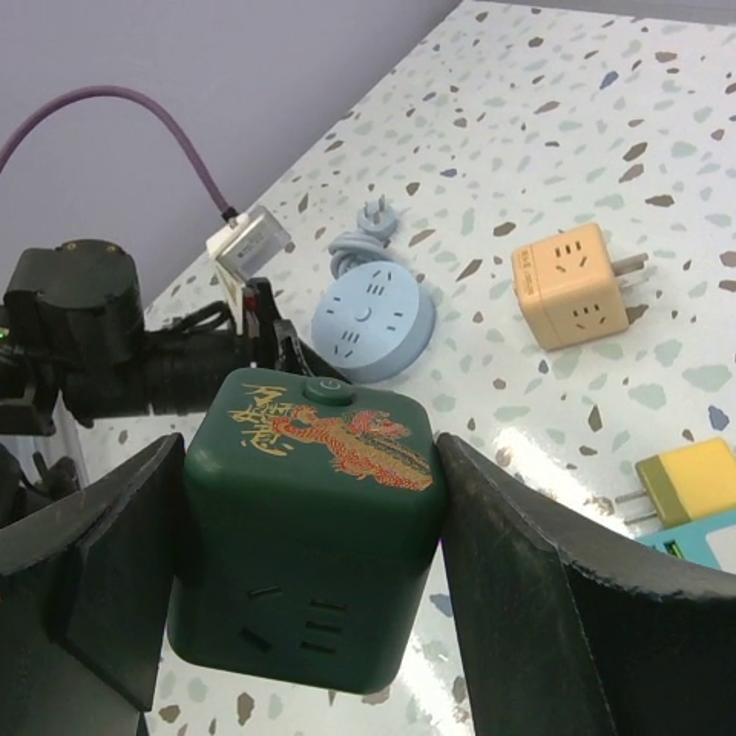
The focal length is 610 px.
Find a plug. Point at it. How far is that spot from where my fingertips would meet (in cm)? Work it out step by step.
Where the fingertips would meet: pixel (310, 449), depth ≈ 14.9 cm
Plug: pixel (568, 290), depth ≈ 36.8 cm
Forward = object depth - fingertip depth = 36.8 - 14.9 = 21.9 cm
Right of the fingertips ≈ 15.6 cm
Down from the fingertips ≈ -7.1 cm
Distance = √(forward² + right² + down²) = √(21.9² + 15.6² + (-7.1)²) = 27.8 cm
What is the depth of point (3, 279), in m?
0.73
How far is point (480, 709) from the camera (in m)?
0.11
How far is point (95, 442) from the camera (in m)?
0.68
